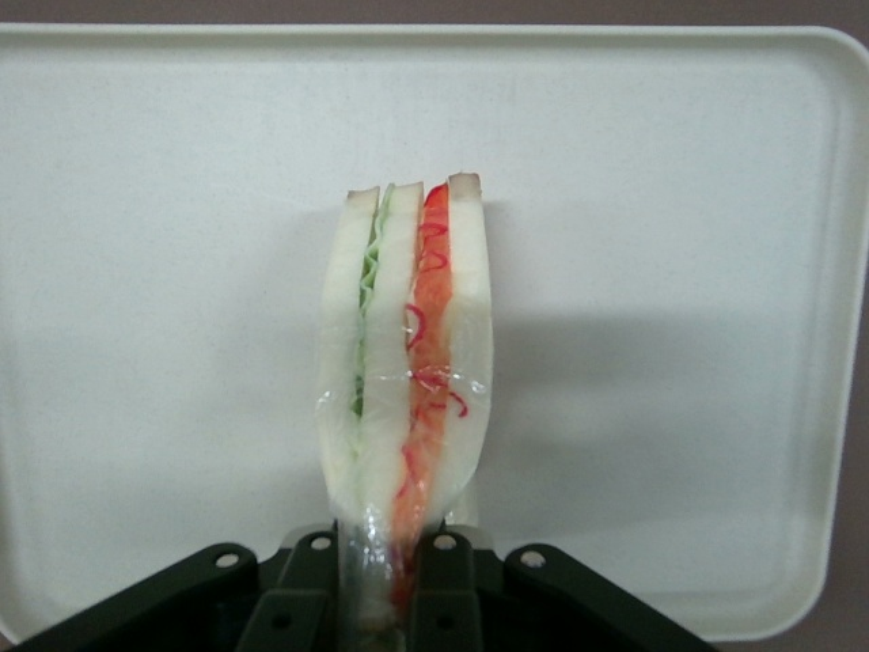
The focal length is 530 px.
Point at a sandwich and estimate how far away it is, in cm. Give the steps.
Position in the image: (408, 394)
Opposite edges: (315, 408), (487, 416)
Apparent size = √((487 - 315)² + (416 - 408)²) = 172 px
True size ≈ 4.3 cm
Distance from the camera = focal length · true size / apparent size = 530 · 4.3 / 172 = 13.2 cm
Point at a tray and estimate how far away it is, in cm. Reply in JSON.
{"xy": [163, 270], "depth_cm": 21.8}
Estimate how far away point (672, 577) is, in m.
0.25
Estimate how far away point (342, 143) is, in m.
0.21
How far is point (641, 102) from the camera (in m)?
0.21
